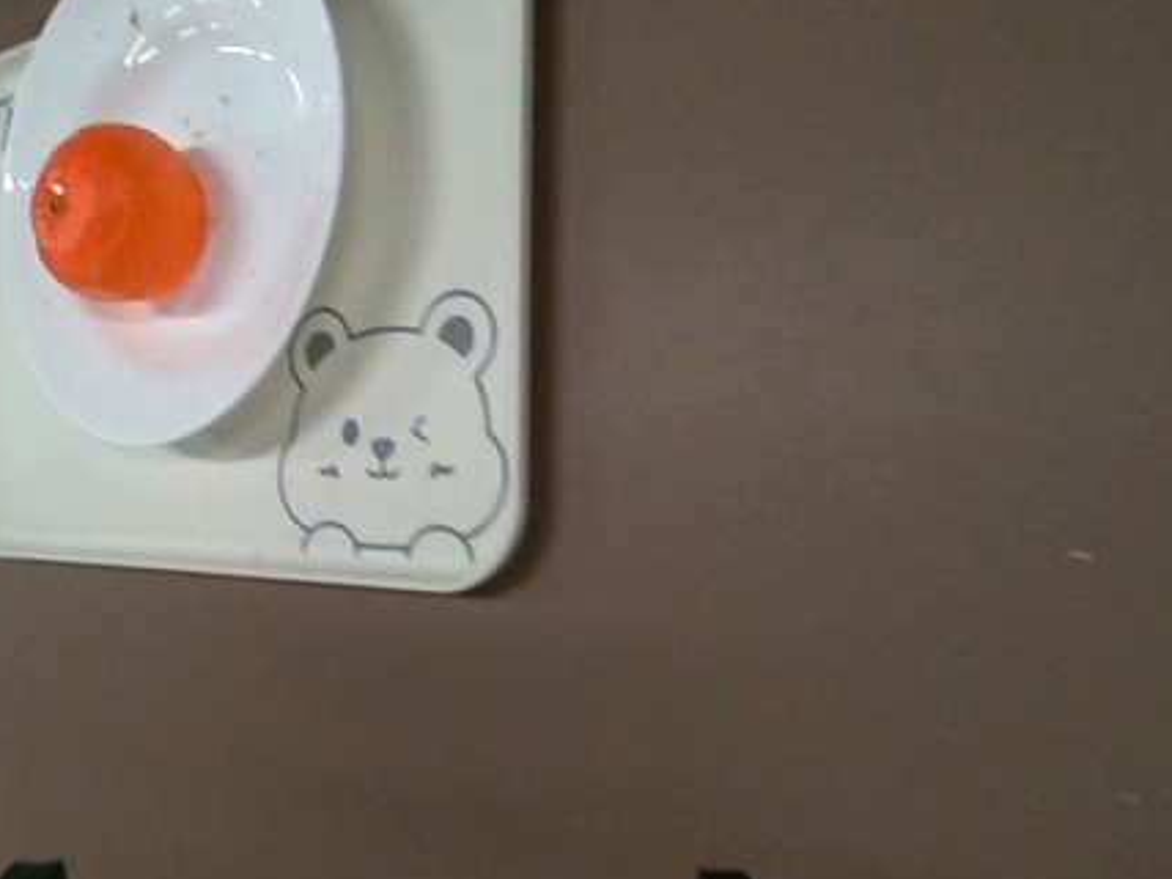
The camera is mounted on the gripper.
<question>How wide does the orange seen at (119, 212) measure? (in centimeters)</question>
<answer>6.9cm</answer>
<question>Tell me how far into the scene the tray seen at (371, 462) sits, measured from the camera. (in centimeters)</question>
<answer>41.8cm, roughly.</answer>
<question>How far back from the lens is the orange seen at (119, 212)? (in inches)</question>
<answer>The orange seen at (119, 212) sits about 16.7in away.</answer>
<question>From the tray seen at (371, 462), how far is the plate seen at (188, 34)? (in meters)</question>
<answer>Around 0.222m, point to point.</answer>
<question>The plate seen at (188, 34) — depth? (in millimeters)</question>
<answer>The camera is 477mm from the plate seen at (188, 34).</answer>
